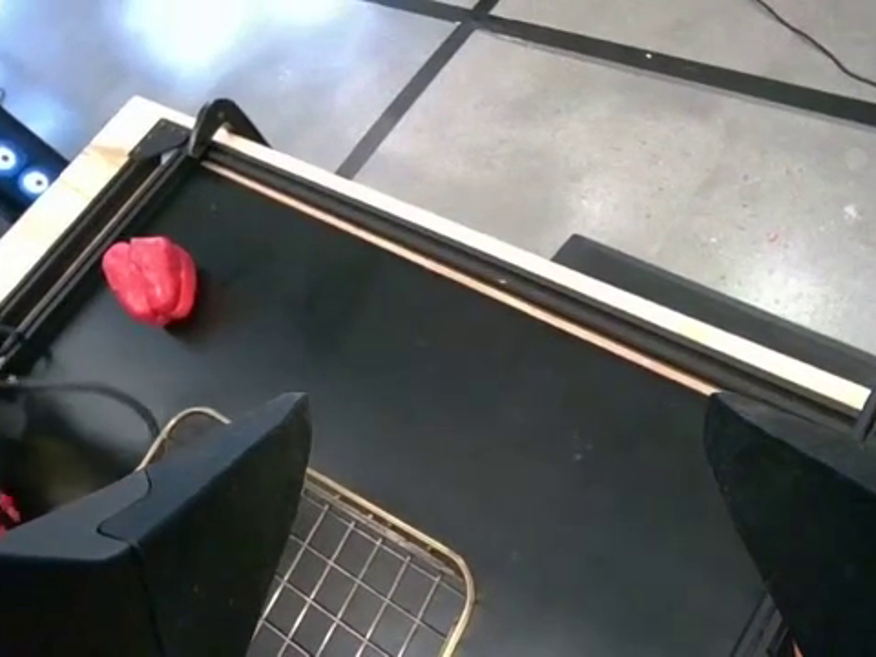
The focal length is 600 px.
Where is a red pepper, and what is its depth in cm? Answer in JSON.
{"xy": [150, 272], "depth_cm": 52.3}
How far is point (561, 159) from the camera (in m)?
1.55
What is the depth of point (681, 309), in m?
0.78
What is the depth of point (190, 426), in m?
0.51
